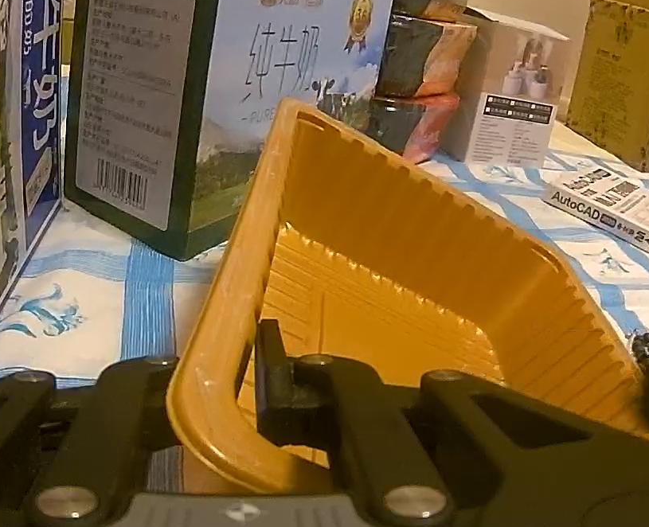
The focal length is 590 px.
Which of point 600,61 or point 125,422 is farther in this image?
point 600,61

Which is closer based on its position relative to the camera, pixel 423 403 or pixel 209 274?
pixel 423 403

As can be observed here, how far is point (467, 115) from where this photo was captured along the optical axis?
69.5 centimetres

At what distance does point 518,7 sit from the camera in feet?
4.166

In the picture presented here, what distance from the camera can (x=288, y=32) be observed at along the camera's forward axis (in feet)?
1.234

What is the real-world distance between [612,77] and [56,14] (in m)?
0.988

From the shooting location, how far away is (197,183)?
353 mm

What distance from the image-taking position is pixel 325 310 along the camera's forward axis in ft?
0.947

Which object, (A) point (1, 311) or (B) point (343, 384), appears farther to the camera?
(A) point (1, 311)

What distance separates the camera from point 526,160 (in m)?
0.745

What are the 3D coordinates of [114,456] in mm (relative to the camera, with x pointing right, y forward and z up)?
(-25, 68, -25)

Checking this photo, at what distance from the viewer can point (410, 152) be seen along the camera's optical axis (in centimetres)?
64.4

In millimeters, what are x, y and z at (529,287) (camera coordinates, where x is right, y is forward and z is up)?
(126, 347, -17)

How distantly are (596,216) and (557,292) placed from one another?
0.328 meters

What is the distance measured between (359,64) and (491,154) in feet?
0.949

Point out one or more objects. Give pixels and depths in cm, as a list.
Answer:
- yellow ribbed plastic tray (385, 272): 35.7 cm
- green-and-white milk box (210, 81): 32.5 cm
- small white box (513, 97): 68.9 cm

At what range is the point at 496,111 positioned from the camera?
69.1 cm

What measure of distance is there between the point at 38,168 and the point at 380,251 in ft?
0.710
